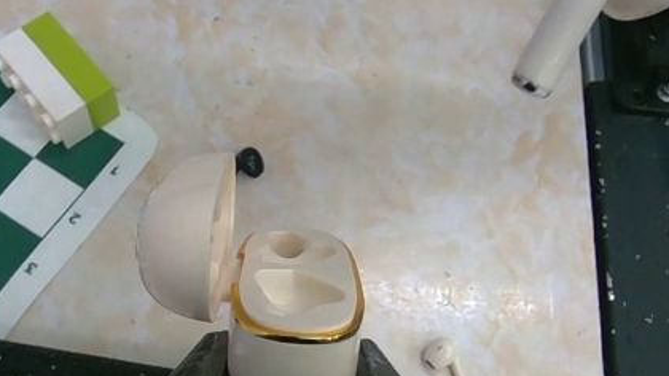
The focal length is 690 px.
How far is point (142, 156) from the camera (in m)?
0.410
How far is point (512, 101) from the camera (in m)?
0.452
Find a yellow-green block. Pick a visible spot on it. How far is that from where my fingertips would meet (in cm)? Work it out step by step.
Where the fingertips would meet: pixel (288, 357), depth ≈ 14.9 cm
Yellow-green block: pixel (59, 45), depth ≈ 39.2 cm
Forward = object depth - fingertip depth = 39.2 - 14.9 = 24.3 cm
Right of the fingertips ≈ -13.1 cm
Down from the fingertips ≈ -14.6 cm
Total distance = √(forward² + right² + down²) = √(24.3² + (-13.1)² + (-14.6)²) = 31.2 cm
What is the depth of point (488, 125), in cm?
44.4
